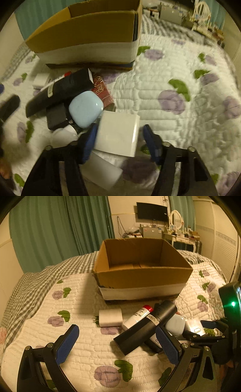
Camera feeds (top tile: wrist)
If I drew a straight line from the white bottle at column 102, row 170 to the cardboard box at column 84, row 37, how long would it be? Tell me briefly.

Roughly 15.8 centimeters.

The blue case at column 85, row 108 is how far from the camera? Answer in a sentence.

I'd estimate 11.3 centimeters.

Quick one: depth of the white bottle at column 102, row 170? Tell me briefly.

Estimated at 7.3 centimeters.

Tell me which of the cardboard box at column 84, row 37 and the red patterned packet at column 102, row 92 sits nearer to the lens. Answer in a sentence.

The cardboard box sits closer.

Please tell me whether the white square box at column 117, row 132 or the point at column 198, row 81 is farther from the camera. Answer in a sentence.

My answer is the point at column 198, row 81.

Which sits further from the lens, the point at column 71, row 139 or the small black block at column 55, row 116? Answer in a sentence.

It would be the small black block at column 55, row 116.

